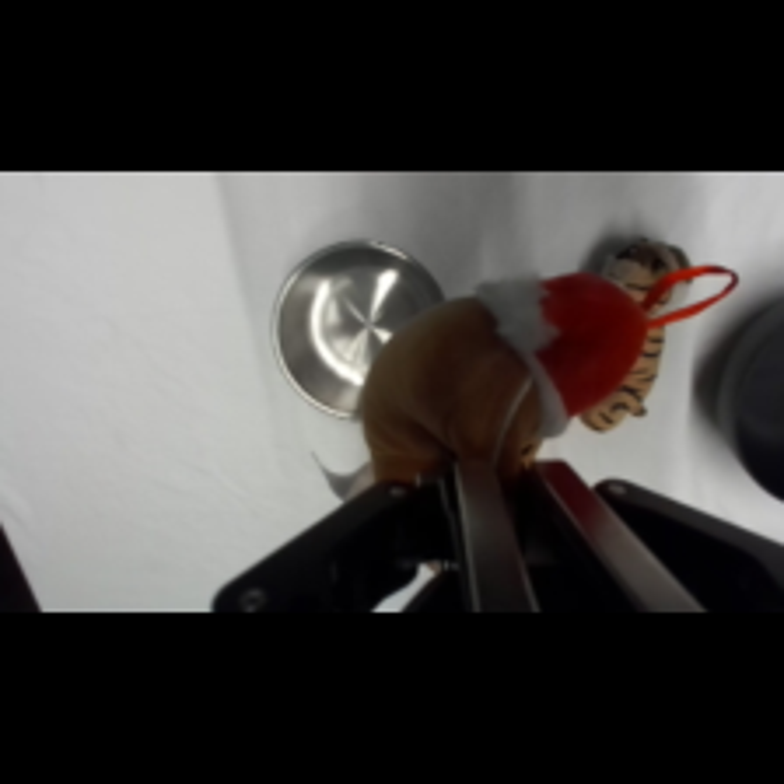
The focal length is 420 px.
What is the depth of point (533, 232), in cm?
32.5
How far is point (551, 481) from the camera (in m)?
0.11
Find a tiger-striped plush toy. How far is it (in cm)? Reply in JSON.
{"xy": [638, 267], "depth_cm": 28.1}
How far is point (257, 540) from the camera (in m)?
0.43
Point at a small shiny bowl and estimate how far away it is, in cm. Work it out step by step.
Position in the image: (337, 313)
Endpoints: (295, 382), (395, 251)
Size in pixels = √((395 − 295)² + (382 − 251)²) = 165 px
Actual size ≈ 13.6 cm
Depth = focal length × actual size ÷ size in pixels = 420 × 13.6 ÷ 165 = 34.6 cm
